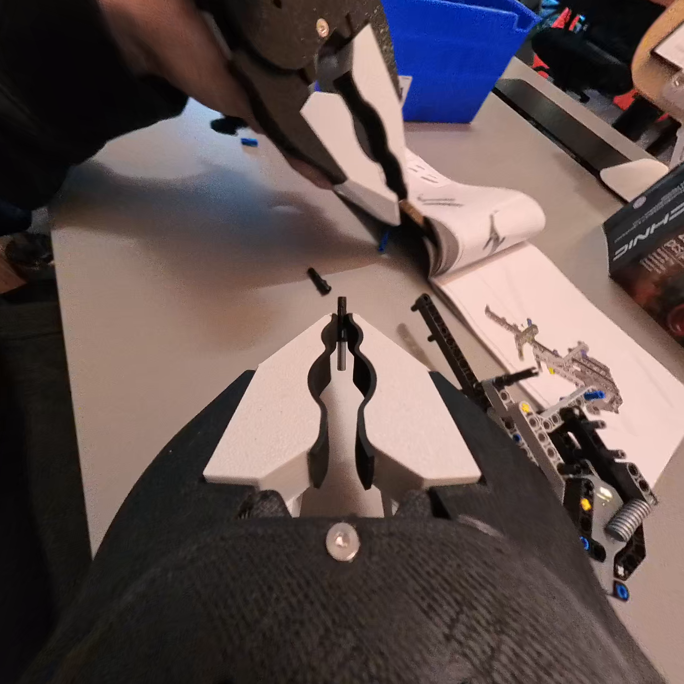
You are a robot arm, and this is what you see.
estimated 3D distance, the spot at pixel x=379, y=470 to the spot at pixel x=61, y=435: 16.9 cm
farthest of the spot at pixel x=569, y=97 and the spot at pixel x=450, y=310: the spot at pixel x=569, y=97
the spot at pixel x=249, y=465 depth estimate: 6.6 cm
